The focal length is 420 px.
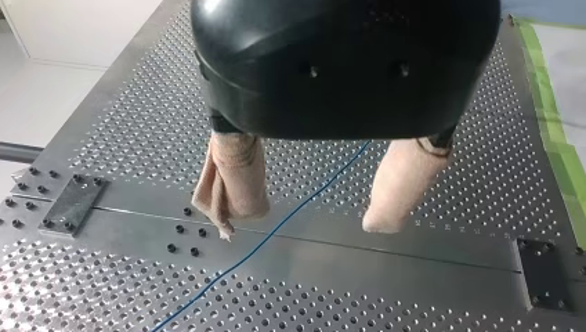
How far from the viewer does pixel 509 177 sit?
64.6 centimetres

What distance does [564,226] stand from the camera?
1.928 ft

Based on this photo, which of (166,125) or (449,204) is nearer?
(449,204)

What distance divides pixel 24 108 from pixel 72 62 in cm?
30.8

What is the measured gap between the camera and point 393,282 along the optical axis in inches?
20.46

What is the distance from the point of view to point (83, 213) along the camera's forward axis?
566 millimetres

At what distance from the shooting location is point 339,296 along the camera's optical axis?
50.5cm

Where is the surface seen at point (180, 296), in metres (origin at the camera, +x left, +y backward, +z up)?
(0.139, -0.497, -0.139)

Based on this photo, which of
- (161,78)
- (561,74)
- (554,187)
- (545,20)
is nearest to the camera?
(554,187)

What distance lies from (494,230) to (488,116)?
25.2 centimetres

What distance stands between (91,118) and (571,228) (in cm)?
75.4

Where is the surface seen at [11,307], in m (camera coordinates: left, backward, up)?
(0.328, -0.481, -0.148)

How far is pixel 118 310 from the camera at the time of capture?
48.4 cm

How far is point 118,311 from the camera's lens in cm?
48.3

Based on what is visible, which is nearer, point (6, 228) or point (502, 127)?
point (6, 228)

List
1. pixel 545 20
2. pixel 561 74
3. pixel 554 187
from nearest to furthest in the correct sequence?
pixel 554 187
pixel 561 74
pixel 545 20

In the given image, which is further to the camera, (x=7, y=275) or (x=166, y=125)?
(x=166, y=125)

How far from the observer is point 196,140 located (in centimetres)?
67.7

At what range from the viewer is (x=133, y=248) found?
0.54 m

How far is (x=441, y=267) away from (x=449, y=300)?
0.147 feet

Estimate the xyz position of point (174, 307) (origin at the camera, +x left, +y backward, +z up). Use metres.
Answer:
(0.142, -0.488, -0.149)

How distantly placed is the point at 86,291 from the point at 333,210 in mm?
326

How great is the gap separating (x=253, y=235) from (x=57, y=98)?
1.68 metres
